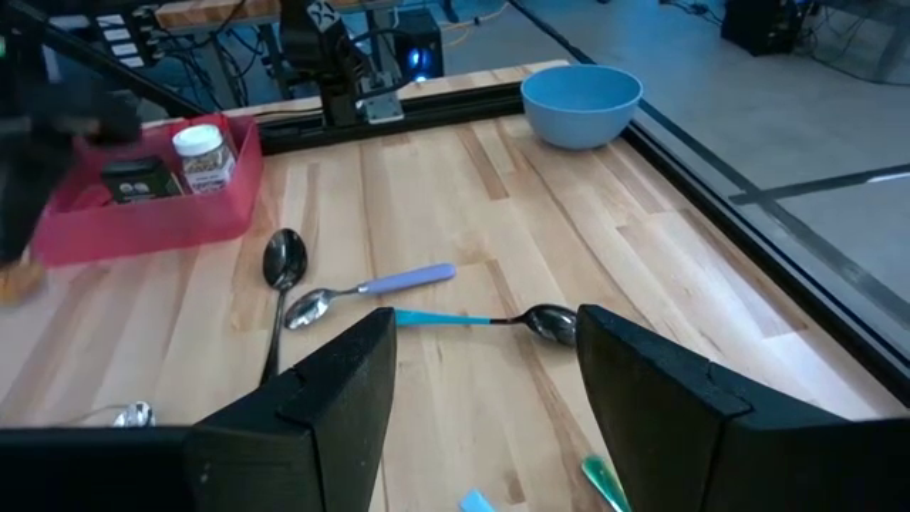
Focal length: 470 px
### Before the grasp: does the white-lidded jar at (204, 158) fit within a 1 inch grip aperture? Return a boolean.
False

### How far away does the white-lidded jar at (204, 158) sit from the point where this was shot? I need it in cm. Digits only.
47.2

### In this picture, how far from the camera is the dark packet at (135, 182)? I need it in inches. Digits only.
19.1

